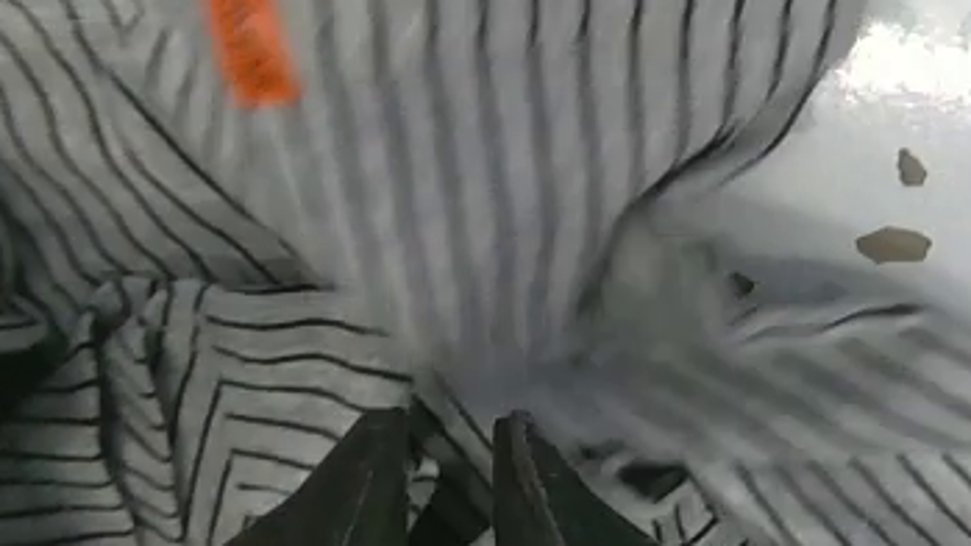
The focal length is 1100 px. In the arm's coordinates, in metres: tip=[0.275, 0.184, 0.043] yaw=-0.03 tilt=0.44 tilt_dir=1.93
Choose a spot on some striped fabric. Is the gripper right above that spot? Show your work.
Striped fabric: at (4, 218)
Going straight down, the gripper lands at: (473, 348)
Gap right in the image ≈ -0.078 m
Gap up in the image ≈ 0.014 m
Image right, in the arm's axes = (cos(yaw), sin(yaw)) = (cos(-0.03), sin(-0.03)) = (1.000, -0.030)
Image up, in the arm's axes = (-sin(yaw), cos(yaw)) = (0.030, 1.000)
Move = gap right × image right + gap up × image up = -0.078 × (1.000, -0.030) + 0.014 × (0.030, 1.000) = (-0.078, 0.016) m
New position = tip + move = (0.275, 0.184) + (-0.078, 0.016) = (0.197, 0.200) m
Distance to move = √((-0.078)² + 0.016²) = 0.080 m
Lined up (within 0.02 m)? 0.080 ≥ 0.02, so no
